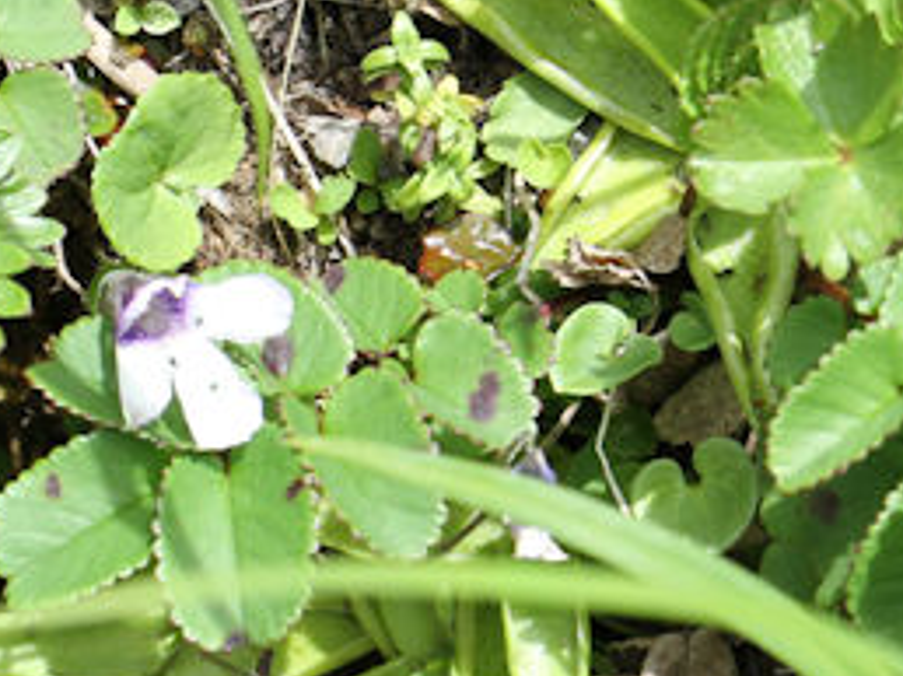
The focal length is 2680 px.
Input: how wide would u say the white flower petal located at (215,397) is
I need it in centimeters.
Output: Close to 0.6 cm.
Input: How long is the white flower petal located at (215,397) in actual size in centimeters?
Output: 1.1 cm end to end.
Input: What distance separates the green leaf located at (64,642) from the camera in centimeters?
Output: The green leaf located at (64,642) sits about 27.4 cm away.
